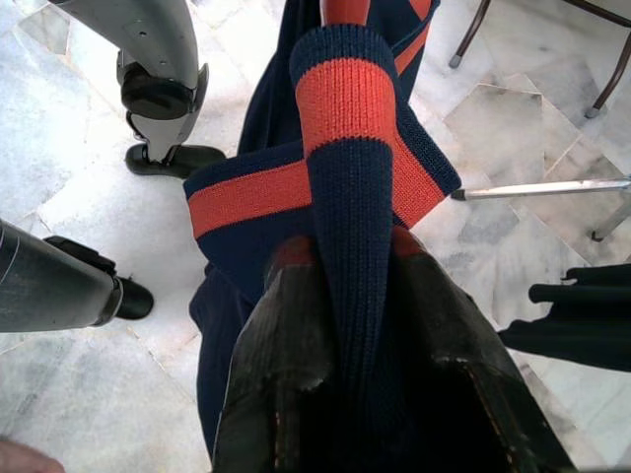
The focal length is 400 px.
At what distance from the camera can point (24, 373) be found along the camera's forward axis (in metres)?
0.657

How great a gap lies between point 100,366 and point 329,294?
764mm

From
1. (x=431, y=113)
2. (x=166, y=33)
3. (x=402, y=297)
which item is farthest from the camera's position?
(x=431, y=113)

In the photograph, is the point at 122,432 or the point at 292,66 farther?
the point at 122,432

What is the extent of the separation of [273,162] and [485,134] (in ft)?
3.202

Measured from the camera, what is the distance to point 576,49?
107.6 centimetres

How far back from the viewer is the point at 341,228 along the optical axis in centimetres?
6.8

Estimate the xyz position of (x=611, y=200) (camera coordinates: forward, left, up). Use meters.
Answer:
(1.044, -0.780, 0.082)

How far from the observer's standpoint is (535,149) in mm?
998

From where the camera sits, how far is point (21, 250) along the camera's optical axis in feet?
0.918

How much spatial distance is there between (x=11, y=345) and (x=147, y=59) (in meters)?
0.582

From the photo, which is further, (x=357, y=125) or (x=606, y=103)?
(x=606, y=103)

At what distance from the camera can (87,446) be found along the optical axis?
26.42 inches

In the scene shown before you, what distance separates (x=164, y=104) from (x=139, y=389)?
1.711 feet

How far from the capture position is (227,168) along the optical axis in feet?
0.378

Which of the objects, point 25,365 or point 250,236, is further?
point 25,365

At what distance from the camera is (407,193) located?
0.352 feet

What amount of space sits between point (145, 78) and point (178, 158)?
0.335 m

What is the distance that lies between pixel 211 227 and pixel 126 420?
730 millimetres

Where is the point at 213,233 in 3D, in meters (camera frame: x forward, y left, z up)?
(0.118, 0.032, -0.001)

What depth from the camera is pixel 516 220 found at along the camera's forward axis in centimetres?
95.9

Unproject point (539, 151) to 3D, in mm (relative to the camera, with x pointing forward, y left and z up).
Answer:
(1001, -564, 204)

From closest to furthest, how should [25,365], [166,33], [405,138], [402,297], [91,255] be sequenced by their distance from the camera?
[402,297] → [405,138] → [166,33] → [91,255] → [25,365]
